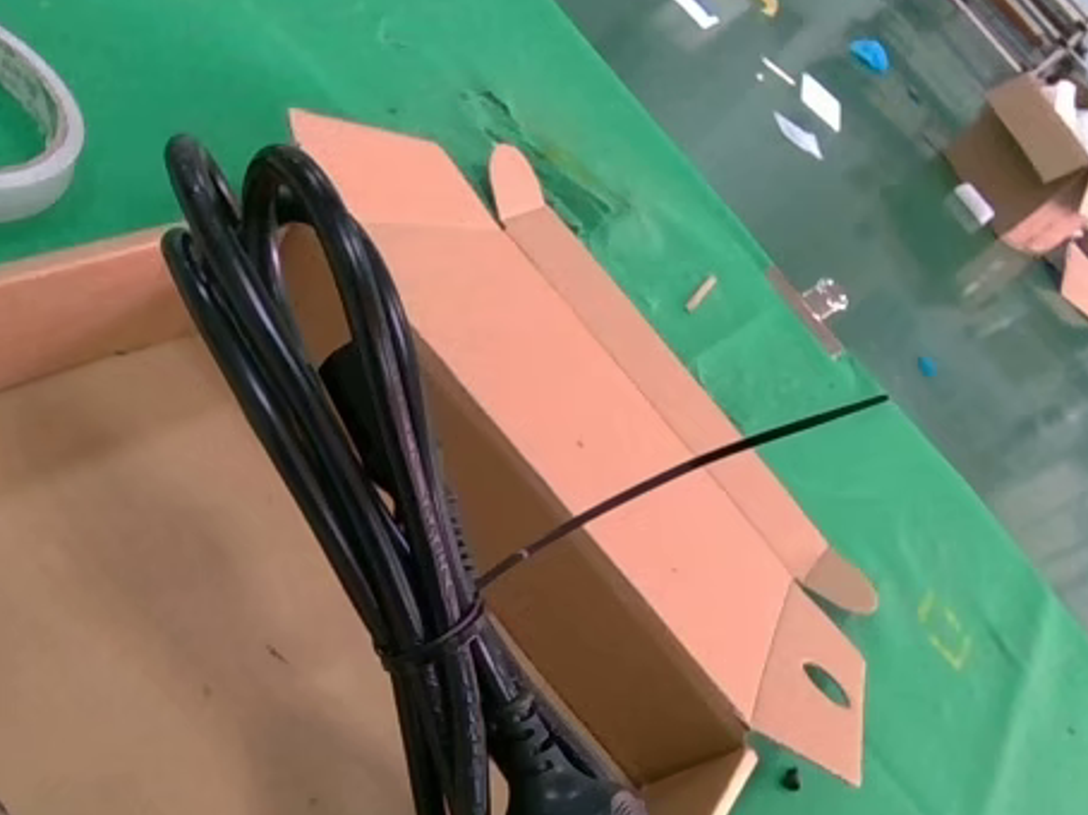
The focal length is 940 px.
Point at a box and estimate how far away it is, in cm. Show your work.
Position in the image: (1019, 157)
Opposite edges: (980, 114), (1082, 232)
Apparent size = √((1082 − 980)² + (232 − 114)²) = 156 px
Real size ≈ 64.9 cm
Depth = focal length × real size ÷ apparent size = 940 × 64.9 ÷ 156 = 391.1 cm
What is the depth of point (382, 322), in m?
0.13
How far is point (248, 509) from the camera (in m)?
0.31
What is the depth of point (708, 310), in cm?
56.0
